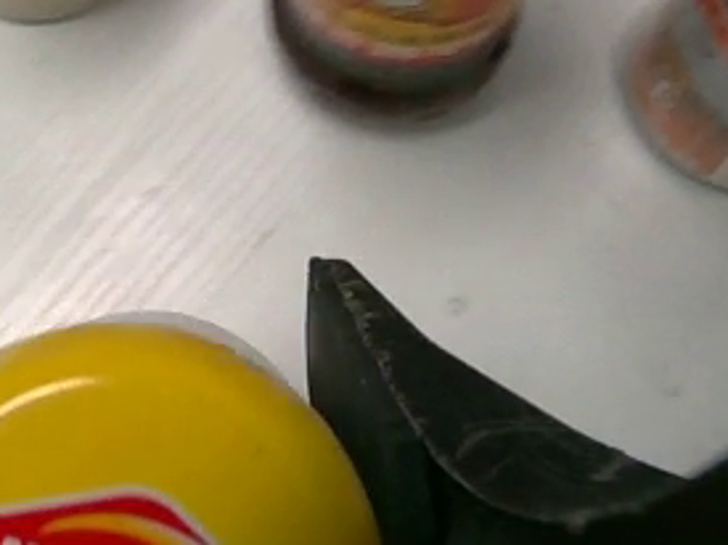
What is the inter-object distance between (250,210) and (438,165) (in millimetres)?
52

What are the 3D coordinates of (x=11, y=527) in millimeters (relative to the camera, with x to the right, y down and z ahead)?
(-26, 19, 76)

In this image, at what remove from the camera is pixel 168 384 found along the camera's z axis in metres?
0.083

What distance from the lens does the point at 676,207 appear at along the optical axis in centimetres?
28.8

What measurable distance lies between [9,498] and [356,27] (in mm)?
171

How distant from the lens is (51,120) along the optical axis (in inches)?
10.85

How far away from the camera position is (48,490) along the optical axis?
77 mm

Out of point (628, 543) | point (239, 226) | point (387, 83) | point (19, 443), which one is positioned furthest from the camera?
point (239, 226)

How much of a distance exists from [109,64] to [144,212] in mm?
44

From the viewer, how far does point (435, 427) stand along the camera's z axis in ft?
0.292

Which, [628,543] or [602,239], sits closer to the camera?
[628,543]

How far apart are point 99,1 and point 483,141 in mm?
114

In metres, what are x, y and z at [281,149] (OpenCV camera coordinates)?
(-0.022, -0.033, 0.280)

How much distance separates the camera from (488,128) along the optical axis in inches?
11.32

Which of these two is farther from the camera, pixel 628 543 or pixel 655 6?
pixel 655 6

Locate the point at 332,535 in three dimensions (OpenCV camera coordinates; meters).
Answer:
(-0.003, 0.020, 0.084)

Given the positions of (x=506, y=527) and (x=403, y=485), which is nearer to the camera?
(x=506, y=527)

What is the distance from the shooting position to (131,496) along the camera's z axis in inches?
3.08

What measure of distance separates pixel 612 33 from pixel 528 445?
232 mm

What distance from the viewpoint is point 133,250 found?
0.271m

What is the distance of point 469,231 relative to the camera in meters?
0.281

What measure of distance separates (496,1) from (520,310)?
0.286 feet

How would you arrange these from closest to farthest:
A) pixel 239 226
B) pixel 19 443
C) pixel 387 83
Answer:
pixel 19 443 < pixel 387 83 < pixel 239 226
